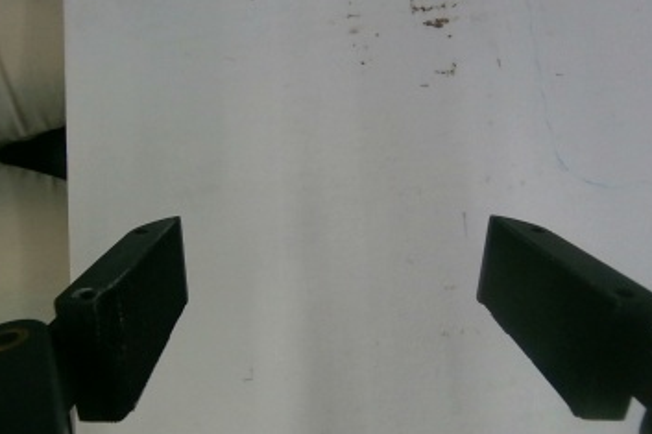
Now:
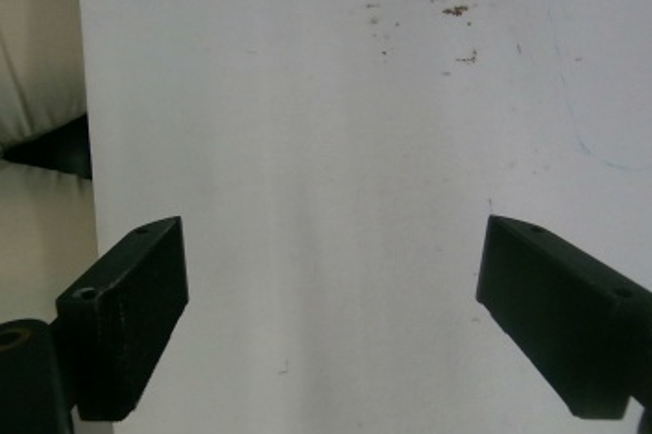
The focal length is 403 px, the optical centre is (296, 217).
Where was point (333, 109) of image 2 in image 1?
[310, 120]
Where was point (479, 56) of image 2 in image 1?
[458, 69]
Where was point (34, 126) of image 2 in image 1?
[28, 127]
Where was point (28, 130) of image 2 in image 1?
[22, 130]
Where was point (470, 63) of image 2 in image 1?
[449, 76]
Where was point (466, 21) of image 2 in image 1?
[447, 33]
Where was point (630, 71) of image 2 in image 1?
[611, 86]
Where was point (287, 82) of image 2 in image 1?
[265, 91]
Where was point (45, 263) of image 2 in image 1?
[31, 263]
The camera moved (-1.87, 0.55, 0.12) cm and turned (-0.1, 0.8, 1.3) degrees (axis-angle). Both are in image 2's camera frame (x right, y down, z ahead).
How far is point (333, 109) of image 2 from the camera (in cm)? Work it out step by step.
Match in image 1: (310, 120)
Lens distortion: small
Without the rotation = (310, 120) rotated by (0.1, -0.8, -1.3) degrees = (302, 119)
Disparity in x = 302 − 333 = -31 px
Pixels from centre = 302 − 296 = 6 px
Depth = (focal length × move right − pixels from centre × move ahead) / disparity = (403 × (-1.87) − 6 × 0.12) / (-31) = (-753.61 − 0.72) / (-31) = -754.33 / (-31) = 24.3 cm
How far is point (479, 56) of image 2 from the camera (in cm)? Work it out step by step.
Match in image 1: (458, 69)
Lens distortion: small
Without the rotation = (458, 69) rotated by (0.1, -0.8, -1.3) degrees = (448, 65)
Disparity in x = 448 − 479 = -31 px
Pixels from centre = 448 − 296 = 152 px
Depth = (focal length × move right − pixels from centre × move ahead) / disparity = (403 × (-1.87) − 152 × 0.12) / (-31) = (-753.61 − 18.24) / (-31) = -771.85 / (-31) = 24.9 cm
